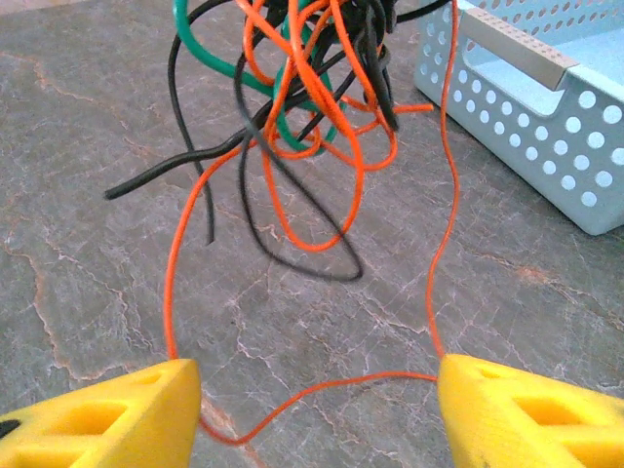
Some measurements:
[request] Please estimate how far the perforated light-blue plastic basket located at (566, 93) lies ahead of the gripper tips along its pointing axis. Answer in centimetres. Leave out the unit.
[reply] 13.9
[request] How far is the perforated light-blue plastic basket located at (566, 93) laterally from where the fingertips are? Answer in centimetres.
[reply] right 13.0
[request] Find the gripper-frame vertical offset from the pointing axis to the perforated light-blue plastic basket located at (566, 93). Answer in centimetres.
[reply] up 5.1
